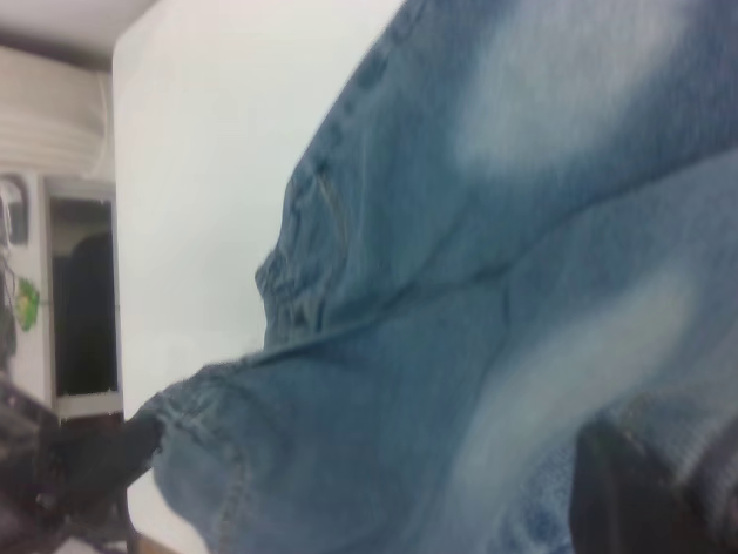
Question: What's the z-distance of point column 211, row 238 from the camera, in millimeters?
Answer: Approximately 696 millimeters.

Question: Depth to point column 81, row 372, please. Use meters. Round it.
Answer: Roughly 1.71 meters from the viewpoint.

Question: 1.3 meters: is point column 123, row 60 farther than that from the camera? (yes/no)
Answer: No

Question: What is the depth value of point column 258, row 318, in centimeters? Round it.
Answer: Maybe 63 centimeters.

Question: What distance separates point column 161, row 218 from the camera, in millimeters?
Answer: Its depth is about 789 millimeters.

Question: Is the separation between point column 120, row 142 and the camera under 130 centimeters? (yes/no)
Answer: Yes

